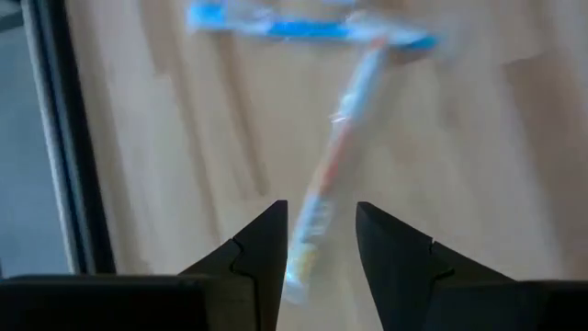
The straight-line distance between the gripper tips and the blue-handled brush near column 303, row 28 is 16.3 centimetres.
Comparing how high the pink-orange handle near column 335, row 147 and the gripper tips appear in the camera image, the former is higher.
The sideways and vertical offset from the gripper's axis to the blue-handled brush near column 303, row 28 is 0.5 centimetres left and 7.8 centimetres up.
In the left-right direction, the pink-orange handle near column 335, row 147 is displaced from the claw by 1.8 centimetres right.
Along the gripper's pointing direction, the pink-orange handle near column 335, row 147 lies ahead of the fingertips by 11.2 centimetres.
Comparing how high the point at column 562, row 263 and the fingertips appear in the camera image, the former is lower.
